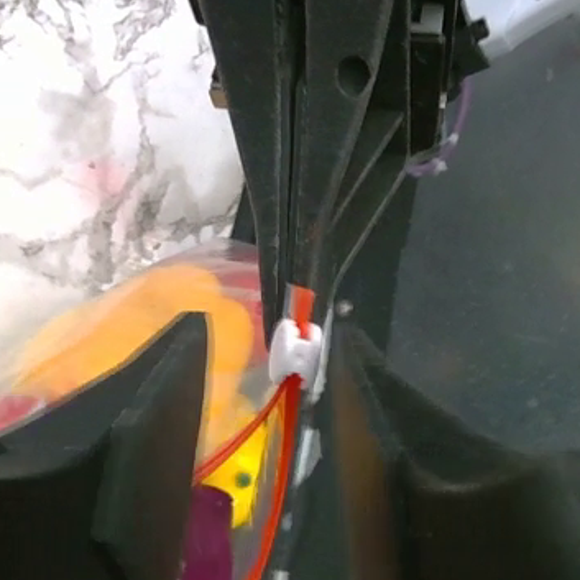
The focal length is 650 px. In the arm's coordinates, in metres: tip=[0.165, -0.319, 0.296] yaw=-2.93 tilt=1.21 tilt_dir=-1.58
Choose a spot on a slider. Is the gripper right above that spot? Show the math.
Slider: pixel (296, 350)
Going straight down, the gripper lands at: (48, 402)
Gap right in the picture ~ 0.018 m
Gap up in the picture ~ 0.000 m
Picture right, in the arm's axes = (cos(yaw), sin(yaw)) = (cos(-2.93), sin(-2.93)) = (-0.978, -0.210)
Picture up, in the arm's axes = (-sin(yaw), cos(yaw)) = (0.210, -0.978)
Move = gap right * picture right + gap up * picture up = 0.018 * (-0.978, -0.210) + 0.000 * (0.210, -0.978) = (-0.018, -0.004) m
Goal = tip + move = (0.165, -0.319) + (-0.018, -0.004) = (0.147, -0.323) m
Distance to move = sqrt((-0.018)**2 + (-0.004)**2) = 0.018 m
Lined up (within 0.02 m)? 0.018 < 0.02, so yes
